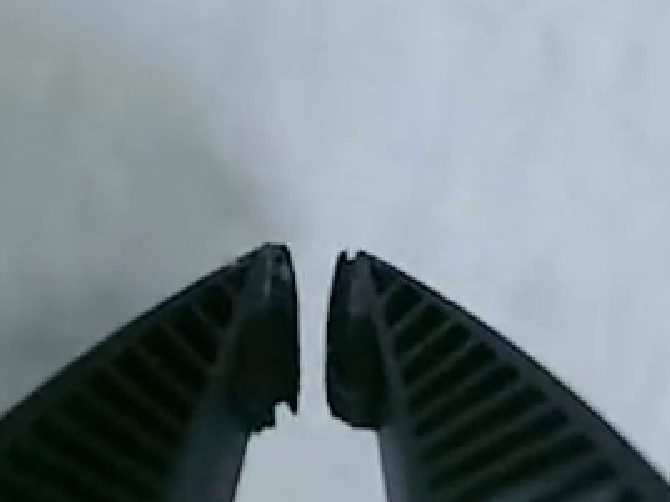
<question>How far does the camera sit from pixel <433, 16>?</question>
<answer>Looks like 150 mm.</answer>
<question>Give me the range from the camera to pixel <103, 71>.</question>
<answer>I'd say 136 mm.</answer>
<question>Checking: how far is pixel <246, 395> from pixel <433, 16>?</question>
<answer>approx 61 mm</answer>
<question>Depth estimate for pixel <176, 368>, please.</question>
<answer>111 mm from the camera.</answer>
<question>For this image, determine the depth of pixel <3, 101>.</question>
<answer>Close to 133 mm.</answer>
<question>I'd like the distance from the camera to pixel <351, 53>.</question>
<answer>Around 147 mm.</answer>
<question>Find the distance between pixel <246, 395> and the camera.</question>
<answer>It's 116 mm away.</answer>
